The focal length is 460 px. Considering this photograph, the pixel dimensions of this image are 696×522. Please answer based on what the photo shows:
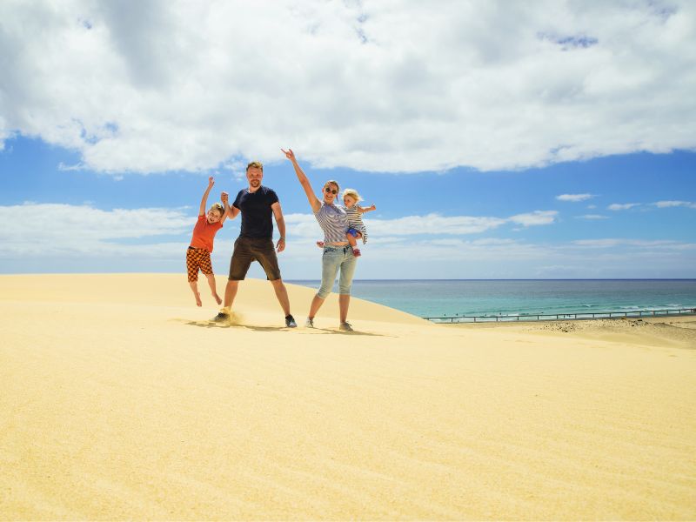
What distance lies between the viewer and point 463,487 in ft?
5.69

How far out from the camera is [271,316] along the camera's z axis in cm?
862

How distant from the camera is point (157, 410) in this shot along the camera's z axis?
2.41 m

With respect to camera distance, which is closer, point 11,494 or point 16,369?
point 11,494

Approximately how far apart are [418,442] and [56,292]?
1562 centimetres

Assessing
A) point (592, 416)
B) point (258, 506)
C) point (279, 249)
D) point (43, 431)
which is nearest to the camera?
point (258, 506)

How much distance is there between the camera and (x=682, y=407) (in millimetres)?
2852

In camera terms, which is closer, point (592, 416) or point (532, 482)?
point (532, 482)

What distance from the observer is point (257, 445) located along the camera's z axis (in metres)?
2.04

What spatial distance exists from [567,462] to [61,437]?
7.22 feet

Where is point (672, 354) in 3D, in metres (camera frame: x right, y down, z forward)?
(3.89, 1.12, 5.54)

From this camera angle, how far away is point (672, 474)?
1.88m

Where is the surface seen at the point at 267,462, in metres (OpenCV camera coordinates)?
(-0.33, 0.82, 1.90)

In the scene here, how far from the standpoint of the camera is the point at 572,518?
60.6 inches

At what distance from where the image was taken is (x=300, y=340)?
484 cm

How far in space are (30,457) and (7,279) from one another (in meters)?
21.2

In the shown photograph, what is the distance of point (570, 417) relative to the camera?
2.55 metres

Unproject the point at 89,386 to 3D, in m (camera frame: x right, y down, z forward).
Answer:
(-1.53, 0.75, 2.75)

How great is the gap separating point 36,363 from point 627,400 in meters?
3.93

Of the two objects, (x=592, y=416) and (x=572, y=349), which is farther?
(x=572, y=349)

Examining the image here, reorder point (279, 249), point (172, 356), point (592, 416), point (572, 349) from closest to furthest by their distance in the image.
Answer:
point (592, 416)
point (172, 356)
point (572, 349)
point (279, 249)

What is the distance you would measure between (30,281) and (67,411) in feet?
64.1

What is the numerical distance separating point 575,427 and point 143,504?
203 centimetres
